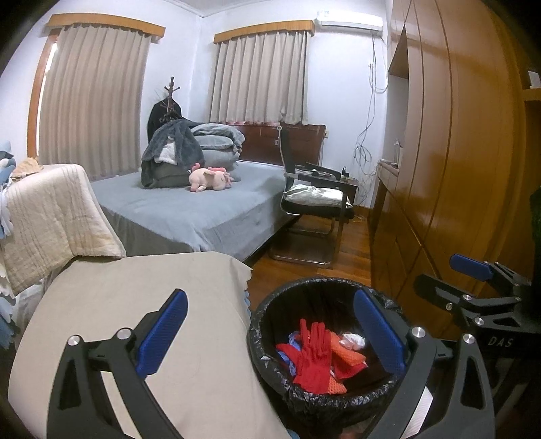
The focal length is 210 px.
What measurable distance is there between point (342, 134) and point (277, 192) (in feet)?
4.503

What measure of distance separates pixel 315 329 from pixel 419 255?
48.3 centimetres

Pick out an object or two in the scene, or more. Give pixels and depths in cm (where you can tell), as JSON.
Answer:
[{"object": "pink plush", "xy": [210, 177], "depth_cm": 132.4}, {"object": "black chair", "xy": [314, 203], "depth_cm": 127.9}, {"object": "beige table", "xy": [135, 304], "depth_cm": 36.9}, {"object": "black-lined trash bin", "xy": [267, 317], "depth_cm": 39.3}, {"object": "wooden wardrobe", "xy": [456, 152]}, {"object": "crumpled white wad", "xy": [353, 339], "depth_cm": 40.0}]

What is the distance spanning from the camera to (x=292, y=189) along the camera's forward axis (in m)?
1.373

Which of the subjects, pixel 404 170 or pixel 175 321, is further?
pixel 404 170

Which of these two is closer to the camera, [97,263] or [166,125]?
[97,263]

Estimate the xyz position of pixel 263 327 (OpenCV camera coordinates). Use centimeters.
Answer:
(-1.3, 18.3, 36.2)

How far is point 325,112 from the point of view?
7.075 feet

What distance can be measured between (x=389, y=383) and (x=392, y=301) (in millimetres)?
210

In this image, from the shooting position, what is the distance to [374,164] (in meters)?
2.156

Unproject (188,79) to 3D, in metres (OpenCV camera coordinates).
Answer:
(-1.338, -2.450, 2.523)

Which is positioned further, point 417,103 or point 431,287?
point 417,103

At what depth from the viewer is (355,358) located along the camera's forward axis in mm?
345

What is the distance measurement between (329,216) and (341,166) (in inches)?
52.75

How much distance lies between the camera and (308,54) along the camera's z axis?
1882 mm

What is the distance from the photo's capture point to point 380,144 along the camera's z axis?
2051mm

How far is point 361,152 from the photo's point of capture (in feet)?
7.131

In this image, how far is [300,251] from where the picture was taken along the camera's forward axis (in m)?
1.585
